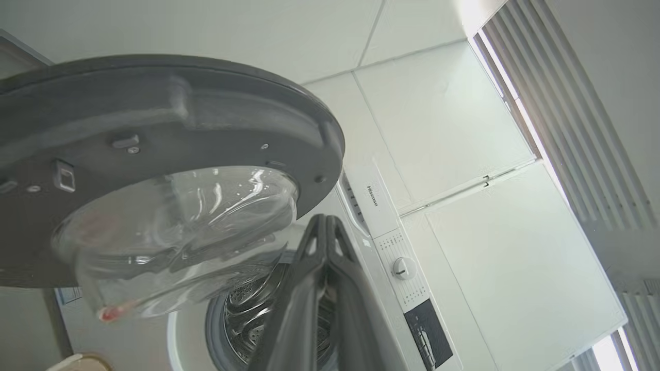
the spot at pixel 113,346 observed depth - 20 inches.
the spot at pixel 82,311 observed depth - 21 inches.
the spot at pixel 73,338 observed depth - 20 inches.
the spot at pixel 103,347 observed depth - 20 inches.
